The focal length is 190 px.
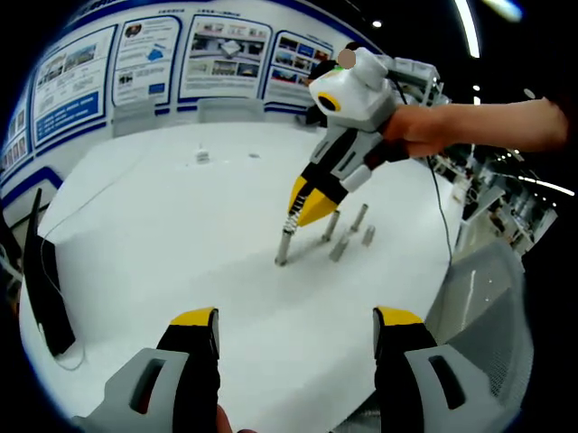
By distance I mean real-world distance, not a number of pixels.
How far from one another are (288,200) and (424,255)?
1.078ft

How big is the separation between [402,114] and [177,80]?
7.052ft

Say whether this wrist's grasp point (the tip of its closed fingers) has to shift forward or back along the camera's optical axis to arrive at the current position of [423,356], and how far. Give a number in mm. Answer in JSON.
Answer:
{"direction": "back", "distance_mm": 68}

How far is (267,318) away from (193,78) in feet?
7.238

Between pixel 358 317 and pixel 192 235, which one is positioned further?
pixel 192 235

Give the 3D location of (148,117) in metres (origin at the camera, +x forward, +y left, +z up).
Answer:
(1.200, 1.331, 0.955)

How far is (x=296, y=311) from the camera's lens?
0.694ft

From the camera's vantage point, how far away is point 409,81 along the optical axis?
5.801 ft

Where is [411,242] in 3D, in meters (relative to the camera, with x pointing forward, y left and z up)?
(0.376, -0.270, -0.048)

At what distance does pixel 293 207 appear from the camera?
226mm

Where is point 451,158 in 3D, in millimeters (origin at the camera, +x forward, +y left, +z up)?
(3963, -4638, 1840)

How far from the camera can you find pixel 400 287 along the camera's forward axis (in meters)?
0.267

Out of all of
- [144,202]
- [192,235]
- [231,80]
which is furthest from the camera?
[231,80]

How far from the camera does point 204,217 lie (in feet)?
1.002

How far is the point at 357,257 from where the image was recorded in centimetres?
30.6

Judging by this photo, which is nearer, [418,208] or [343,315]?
[343,315]

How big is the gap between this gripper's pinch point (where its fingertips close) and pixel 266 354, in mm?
97

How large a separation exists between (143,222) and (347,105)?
1.134ft

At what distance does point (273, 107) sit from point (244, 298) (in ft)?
8.228

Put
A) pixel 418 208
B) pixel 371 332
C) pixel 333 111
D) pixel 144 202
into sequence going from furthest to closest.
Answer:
pixel 418 208
pixel 144 202
pixel 371 332
pixel 333 111

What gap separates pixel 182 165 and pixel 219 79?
1837mm

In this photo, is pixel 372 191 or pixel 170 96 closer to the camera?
pixel 372 191

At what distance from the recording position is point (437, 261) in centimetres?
34.0

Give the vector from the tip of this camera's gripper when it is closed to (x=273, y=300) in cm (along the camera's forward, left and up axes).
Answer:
(10.2, 2.7, -3.8)

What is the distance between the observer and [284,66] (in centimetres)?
181.5

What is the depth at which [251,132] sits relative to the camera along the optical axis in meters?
0.825

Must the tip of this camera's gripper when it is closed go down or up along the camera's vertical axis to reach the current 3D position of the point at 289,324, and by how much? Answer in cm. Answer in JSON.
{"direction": "down", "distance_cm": 6.0}
